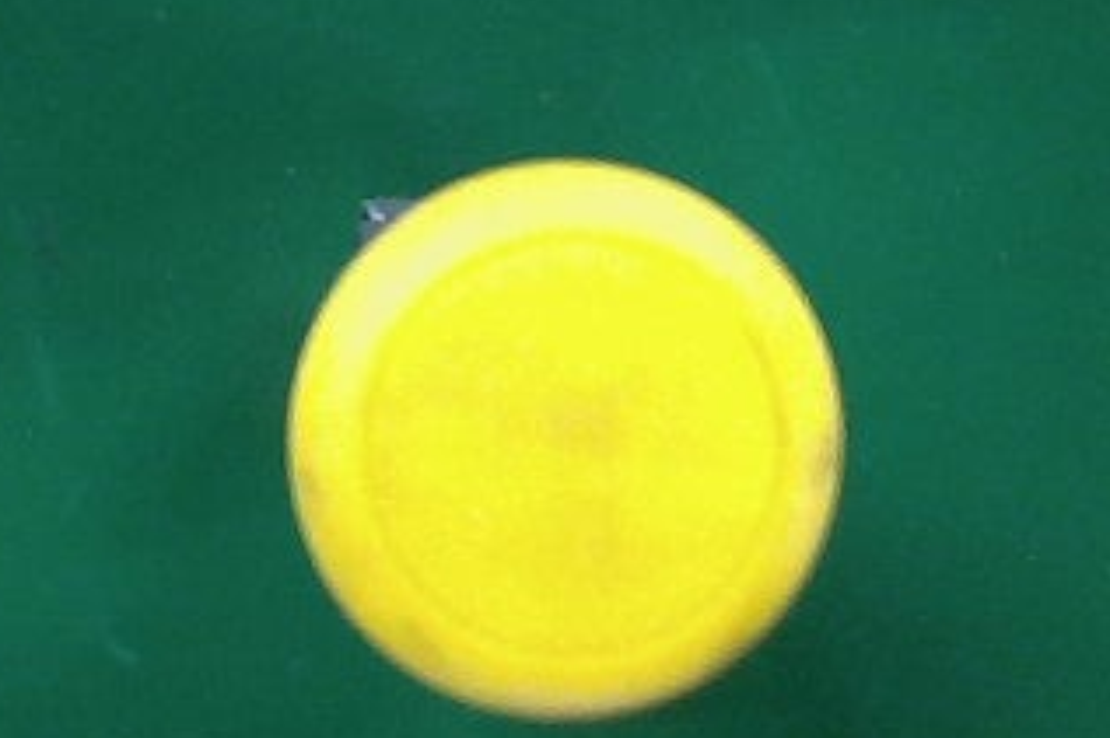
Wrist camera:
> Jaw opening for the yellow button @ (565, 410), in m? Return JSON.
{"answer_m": 0.052}
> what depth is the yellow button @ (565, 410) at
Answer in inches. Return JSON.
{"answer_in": 5.7}
